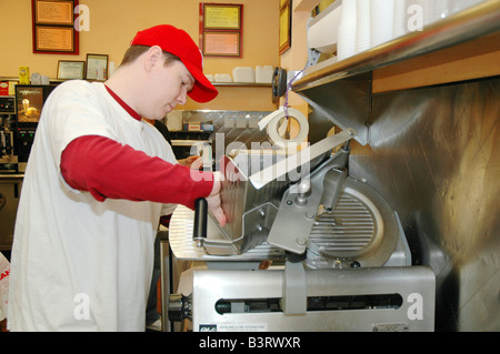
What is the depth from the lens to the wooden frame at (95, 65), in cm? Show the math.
Opposite edges: (97, 54), (97, 80)
Physical size across the view ~ 32.0 cm
Size in pixels = 80 - 54 = 26 px
Focal length ~ 410 px
Depth = focal length * physical size / size in pixels = 410 * 32.0 / 26 = 504.6 cm
